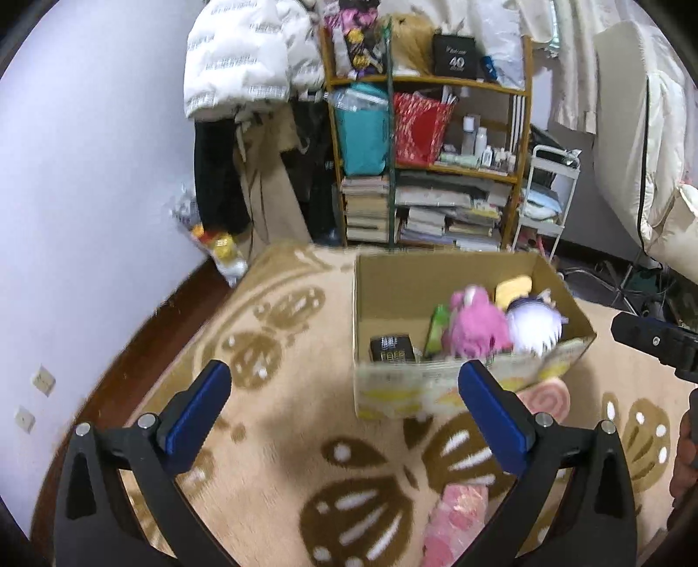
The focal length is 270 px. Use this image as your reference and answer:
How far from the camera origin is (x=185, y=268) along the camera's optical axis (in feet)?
3.497

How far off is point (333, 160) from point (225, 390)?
3.420 ft

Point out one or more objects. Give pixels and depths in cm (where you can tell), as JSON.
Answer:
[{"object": "round pink swirl cushion", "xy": [547, 399], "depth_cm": 19.5}, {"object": "yellow plush", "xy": [514, 286], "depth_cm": 29.5}, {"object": "wall", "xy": [87, 175]}, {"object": "wooden shelf", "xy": [465, 171], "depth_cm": 81.1}, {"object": "pink plush", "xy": [473, 325], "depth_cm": 17.7}, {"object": "white-haired doll", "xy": [534, 325], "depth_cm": 18.5}]

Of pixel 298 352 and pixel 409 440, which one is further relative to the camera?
pixel 298 352

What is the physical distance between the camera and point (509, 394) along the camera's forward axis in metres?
0.075

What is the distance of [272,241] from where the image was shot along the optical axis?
3.578ft

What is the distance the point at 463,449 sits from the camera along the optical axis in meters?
0.223

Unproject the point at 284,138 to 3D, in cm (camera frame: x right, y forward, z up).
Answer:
(-22.1, 86.8, 53.3)

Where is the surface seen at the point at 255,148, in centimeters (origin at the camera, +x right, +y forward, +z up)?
(-31.1, 81.5, 47.4)

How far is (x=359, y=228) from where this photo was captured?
1.089m

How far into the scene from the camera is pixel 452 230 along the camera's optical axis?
1014 mm

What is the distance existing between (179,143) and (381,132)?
80.1 cm

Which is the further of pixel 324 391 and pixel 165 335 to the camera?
pixel 165 335

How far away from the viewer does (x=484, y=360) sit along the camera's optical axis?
0.580ft

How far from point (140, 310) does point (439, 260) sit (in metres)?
1.119

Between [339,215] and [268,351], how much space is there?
83.0 centimetres

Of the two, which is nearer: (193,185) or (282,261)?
(282,261)

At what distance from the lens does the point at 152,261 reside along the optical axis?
88.9cm
